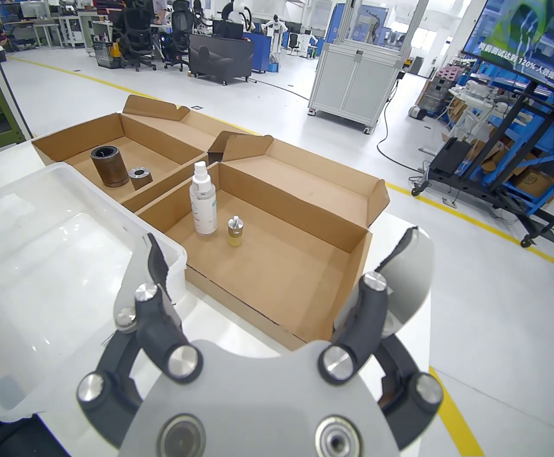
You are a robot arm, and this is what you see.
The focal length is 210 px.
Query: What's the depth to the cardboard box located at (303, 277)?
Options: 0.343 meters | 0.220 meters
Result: 0.343 meters
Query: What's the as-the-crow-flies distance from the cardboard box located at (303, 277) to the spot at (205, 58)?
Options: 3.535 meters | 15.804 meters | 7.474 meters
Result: 3.535 meters
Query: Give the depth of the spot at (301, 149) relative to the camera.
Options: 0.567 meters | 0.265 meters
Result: 0.567 meters
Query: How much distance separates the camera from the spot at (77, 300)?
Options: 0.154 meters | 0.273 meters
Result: 0.273 meters
